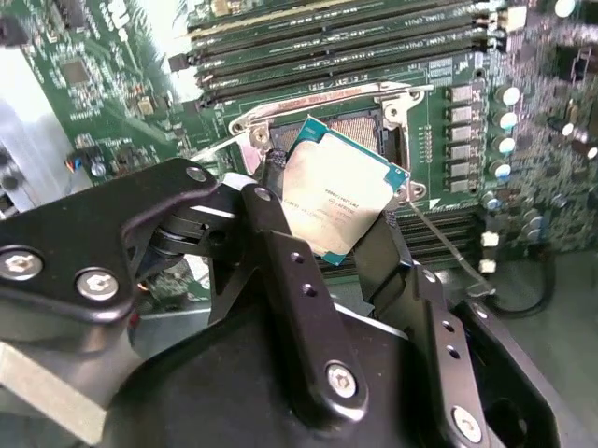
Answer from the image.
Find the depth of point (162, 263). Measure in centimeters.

9.9 centimeters

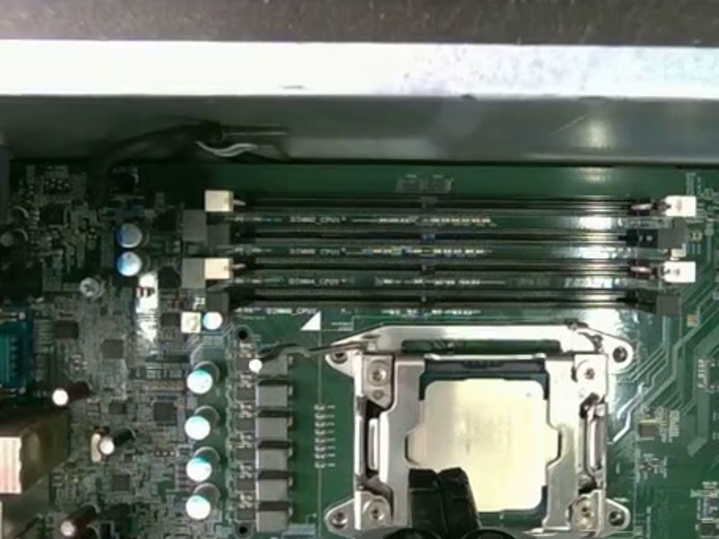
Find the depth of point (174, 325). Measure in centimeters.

21.0 centimeters

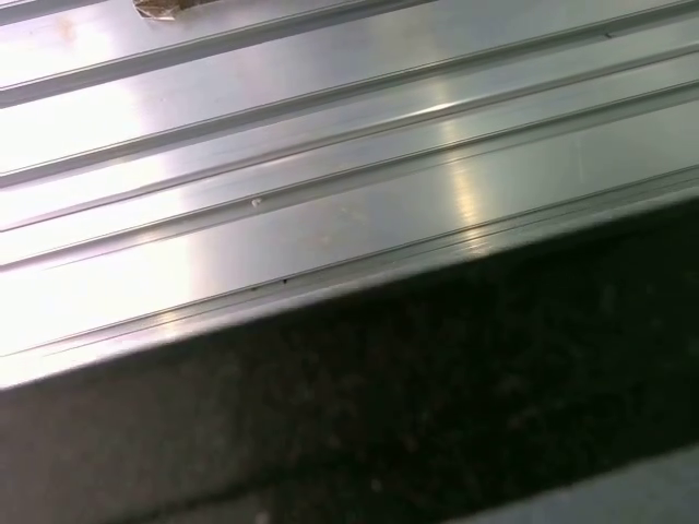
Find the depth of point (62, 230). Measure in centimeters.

19.9 centimeters

